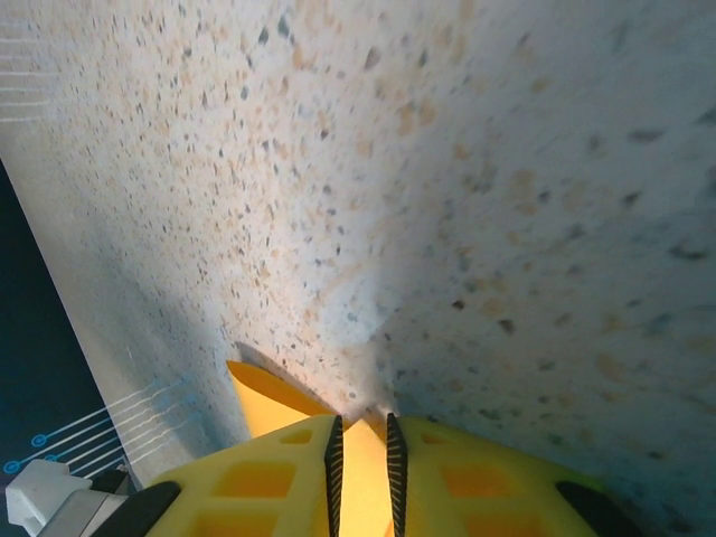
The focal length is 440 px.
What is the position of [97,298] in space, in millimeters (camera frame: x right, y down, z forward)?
(-205, 20, 340)

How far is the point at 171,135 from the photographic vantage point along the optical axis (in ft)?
0.43

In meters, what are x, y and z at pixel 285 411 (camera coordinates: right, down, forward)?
(-0.021, 0.039, 0.124)

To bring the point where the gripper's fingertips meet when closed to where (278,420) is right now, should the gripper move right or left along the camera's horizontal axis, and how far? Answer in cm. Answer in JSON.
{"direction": "left", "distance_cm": 2.6}

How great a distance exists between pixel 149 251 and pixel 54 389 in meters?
0.58

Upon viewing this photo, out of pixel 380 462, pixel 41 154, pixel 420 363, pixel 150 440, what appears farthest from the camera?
pixel 150 440

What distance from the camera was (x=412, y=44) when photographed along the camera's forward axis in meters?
0.06

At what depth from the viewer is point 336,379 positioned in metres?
0.11

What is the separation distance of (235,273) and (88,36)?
0.10 metres

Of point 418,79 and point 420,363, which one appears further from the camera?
point 420,363

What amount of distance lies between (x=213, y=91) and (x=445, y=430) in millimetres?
91

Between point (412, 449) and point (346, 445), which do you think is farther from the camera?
point (346, 445)

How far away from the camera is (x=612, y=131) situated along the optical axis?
0.05m

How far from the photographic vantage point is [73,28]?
16.3 centimetres

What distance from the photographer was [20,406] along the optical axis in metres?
0.61

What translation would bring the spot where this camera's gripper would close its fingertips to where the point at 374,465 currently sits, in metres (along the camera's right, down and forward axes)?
(0.002, 0.012, 0.013)

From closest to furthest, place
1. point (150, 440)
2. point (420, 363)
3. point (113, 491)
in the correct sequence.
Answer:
point (420, 363), point (113, 491), point (150, 440)

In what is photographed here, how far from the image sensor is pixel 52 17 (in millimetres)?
177

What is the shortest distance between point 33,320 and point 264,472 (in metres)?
0.68

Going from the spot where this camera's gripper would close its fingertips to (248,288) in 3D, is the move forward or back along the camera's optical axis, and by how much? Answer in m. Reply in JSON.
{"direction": "forward", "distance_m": 0.034}

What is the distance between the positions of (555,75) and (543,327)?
32mm

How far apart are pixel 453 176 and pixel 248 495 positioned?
2.37 inches

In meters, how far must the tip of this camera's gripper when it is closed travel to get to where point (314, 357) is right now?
0.03

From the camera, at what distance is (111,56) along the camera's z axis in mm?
144

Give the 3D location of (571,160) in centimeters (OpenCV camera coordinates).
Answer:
(2.4, -1.3, 5.0)

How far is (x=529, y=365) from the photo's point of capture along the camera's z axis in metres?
0.07

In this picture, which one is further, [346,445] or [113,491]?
[113,491]
